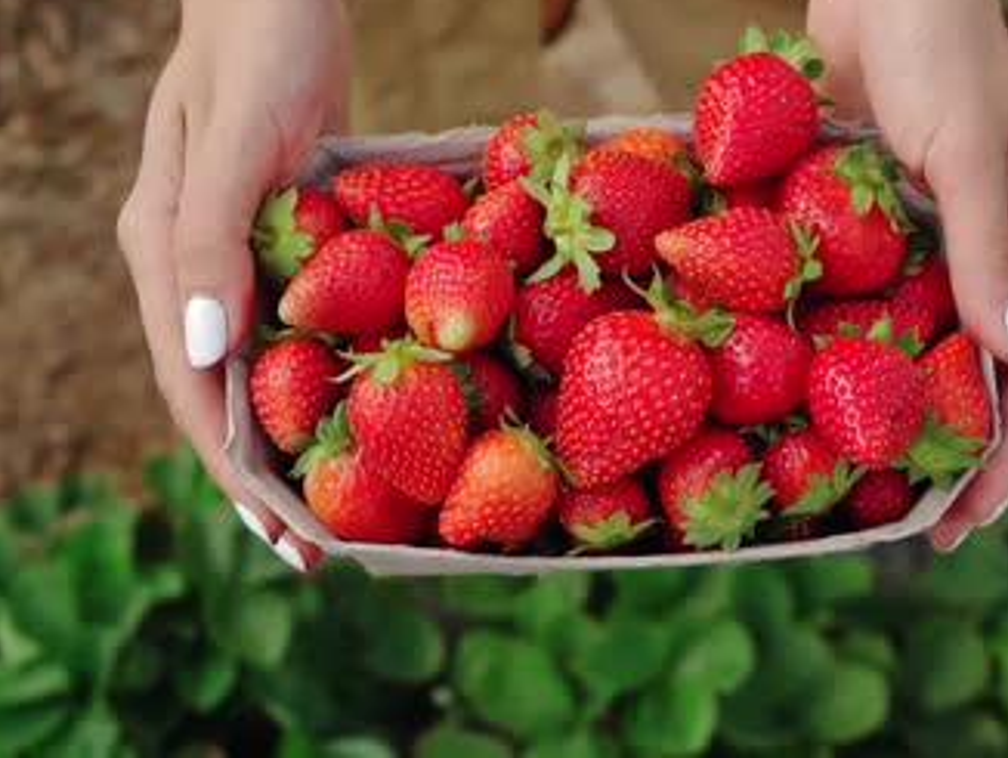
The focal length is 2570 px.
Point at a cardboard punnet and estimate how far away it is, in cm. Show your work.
Pixel: (505, 564)
Edge pixels: (227, 366), (994, 440)
Apparent size = √((994 − 227)² + (440 − 366)²) = 771 px
Actual size ≈ 20.4 cm
Distance = focal length × actual size / apparent size = 2570 × 20.4 / 771 = 68.0 cm
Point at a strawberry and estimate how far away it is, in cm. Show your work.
Pixel: (635, 388)
Edge pixels: (570, 481), (691, 310)
Apparent size = √((691 − 570)² + (481 − 310)²) = 209 px
Actual size ≈ 5.3 cm
Distance = focal length × actual size / apparent size = 2570 × 5.3 / 209 = 65.2 cm
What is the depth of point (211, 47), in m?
0.73
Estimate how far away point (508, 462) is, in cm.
65.5
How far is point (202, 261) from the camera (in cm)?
67.9
